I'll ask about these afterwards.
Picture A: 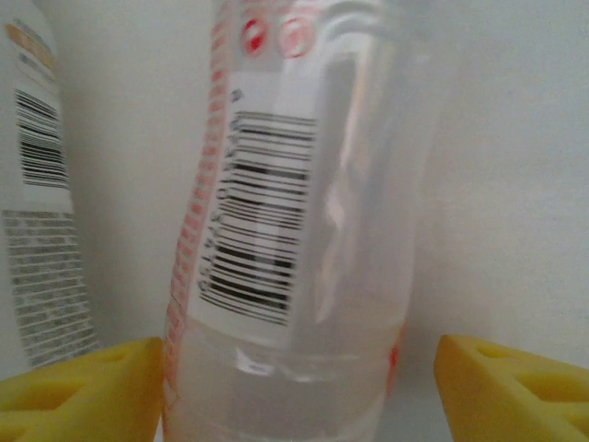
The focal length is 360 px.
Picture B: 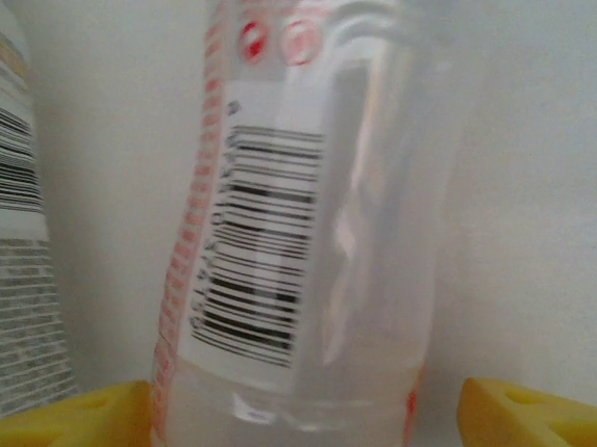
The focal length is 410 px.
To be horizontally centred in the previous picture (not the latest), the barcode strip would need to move right.
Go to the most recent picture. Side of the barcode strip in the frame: left.
